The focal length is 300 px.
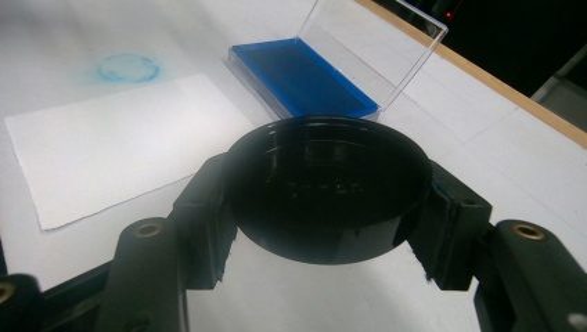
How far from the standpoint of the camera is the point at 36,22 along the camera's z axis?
0.921 feet

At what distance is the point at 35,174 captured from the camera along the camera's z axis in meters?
0.181

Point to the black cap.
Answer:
(326, 190)

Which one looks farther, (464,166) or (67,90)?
(464,166)

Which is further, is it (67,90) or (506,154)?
(506,154)

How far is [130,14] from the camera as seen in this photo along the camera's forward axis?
0.325m

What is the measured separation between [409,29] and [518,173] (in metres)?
0.170

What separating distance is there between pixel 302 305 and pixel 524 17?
1770 millimetres

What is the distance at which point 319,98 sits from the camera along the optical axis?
26.9 cm

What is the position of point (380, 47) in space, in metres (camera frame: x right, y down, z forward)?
(0.083, -0.113, 0.287)

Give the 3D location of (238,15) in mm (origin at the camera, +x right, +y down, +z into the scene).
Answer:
(-68, -189, 378)

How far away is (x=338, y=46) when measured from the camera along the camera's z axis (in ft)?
1.061

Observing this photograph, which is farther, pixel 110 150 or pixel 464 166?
pixel 464 166

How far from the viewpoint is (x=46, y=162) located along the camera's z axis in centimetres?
18.8

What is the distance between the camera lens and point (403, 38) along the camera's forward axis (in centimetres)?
26.6

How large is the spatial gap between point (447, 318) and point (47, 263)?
21.9 cm

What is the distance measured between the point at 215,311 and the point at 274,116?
16.2 centimetres

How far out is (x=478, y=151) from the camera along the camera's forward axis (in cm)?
29.3
